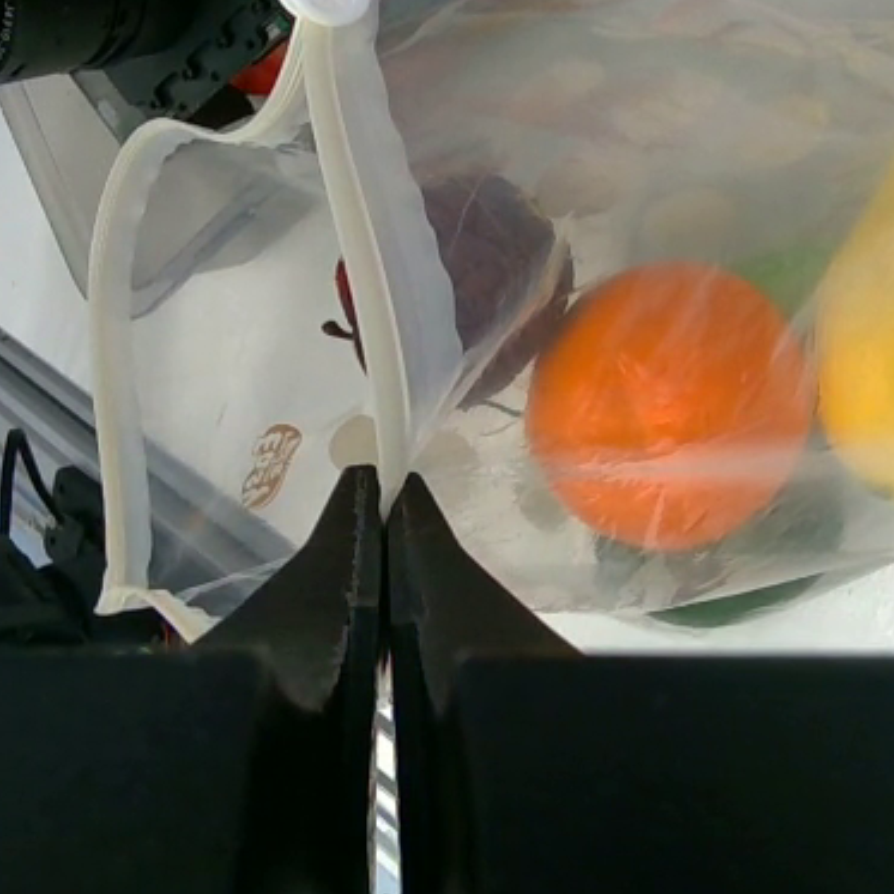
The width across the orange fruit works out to 75 millimeters.
